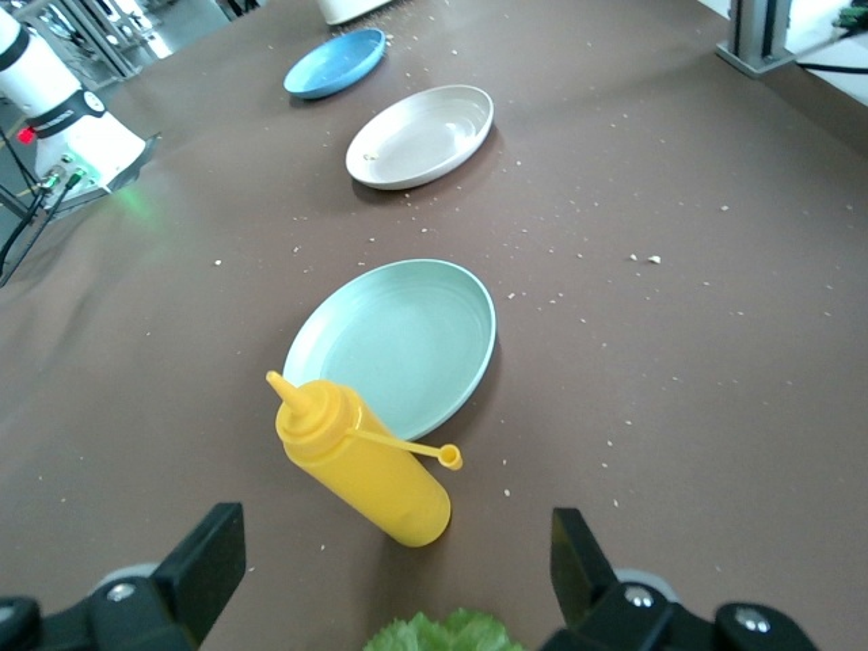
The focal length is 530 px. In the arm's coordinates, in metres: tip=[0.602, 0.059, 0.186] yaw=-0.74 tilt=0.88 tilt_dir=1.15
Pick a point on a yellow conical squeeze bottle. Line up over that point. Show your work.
Yellow conical squeeze bottle: pixel (381, 480)
Where the gripper would land: (537, 630)
Gap right in the image ≈ -0.057 m
Gap up in the image ≈ 0.063 m
Image right, in the arm's axes = (cos(yaw), sin(yaw)) = (cos(-0.74), sin(-0.74)) = (0.738, -0.674)
Image up, in the arm's axes = (-sin(yaw), cos(yaw)) = (0.674, 0.738)
Move = gap right · image right + gap up · image up = -0.057 · (0.738, -0.674) + 0.063 · (0.674, 0.738) = (0.000, 0.085) m
Target = tip + move = (0.602, 0.059) + (0.000, 0.085) = (0.602, 0.144) m
Length of the move = √(0.000² + 0.085²) = 0.085 m
Lined up already (within 0.02 m)? 0.085 ≥ 0.02, so no
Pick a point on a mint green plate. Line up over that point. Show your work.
Mint green plate: pixel (402, 335)
Where the gripper would land: (537, 630)
Gap right in the image ≈ -0.090 m
Gap up in the image ≈ 0.247 m
Image right, in the arm's axes = (cos(yaw), sin(yaw)) = (cos(-0.74), sin(-0.74)) = (0.738, -0.674)
Image up, in the arm's axes = (-sin(yaw), cos(yaw)) = (0.674, 0.738)
Move = gap right · image right + gap up · image up = -0.090 · (0.738, -0.674) + 0.247 · (0.674, 0.738) = (0.100, 0.243) m
Target = tip + move = (0.602, 0.059) + (0.100, 0.243) = (0.702, 0.302) m
Length of the move = √(0.100² + 0.243²) = 0.263 m
Lined up already (within 0.02 m)? 0.263 ≥ 0.02, so no
